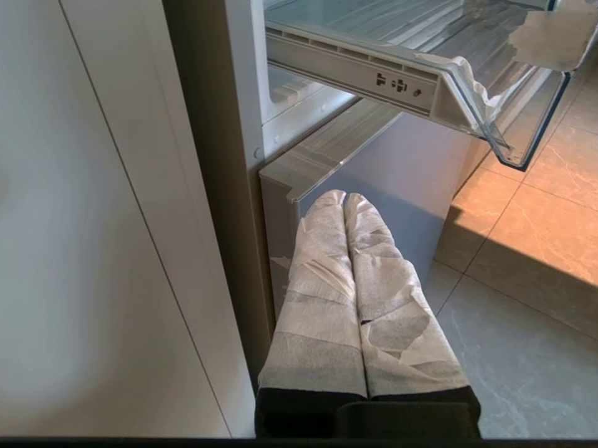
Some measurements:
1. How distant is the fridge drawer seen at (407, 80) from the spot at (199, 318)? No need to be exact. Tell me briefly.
roughly 337 millimetres
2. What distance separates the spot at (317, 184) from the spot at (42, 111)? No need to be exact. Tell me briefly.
223 millimetres
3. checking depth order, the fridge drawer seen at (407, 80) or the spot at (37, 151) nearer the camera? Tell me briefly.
The spot at (37, 151), by the look of it.
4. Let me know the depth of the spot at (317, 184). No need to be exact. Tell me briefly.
384 millimetres.
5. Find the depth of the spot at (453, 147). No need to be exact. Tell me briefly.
About 764 millimetres from the camera.
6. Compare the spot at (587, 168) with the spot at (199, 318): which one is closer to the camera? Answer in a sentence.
The spot at (199, 318) is nearer the lens.
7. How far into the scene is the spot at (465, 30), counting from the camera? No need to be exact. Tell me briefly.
Close to 665 millimetres.
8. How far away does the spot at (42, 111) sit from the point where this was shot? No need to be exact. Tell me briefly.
Maybe 243 millimetres.
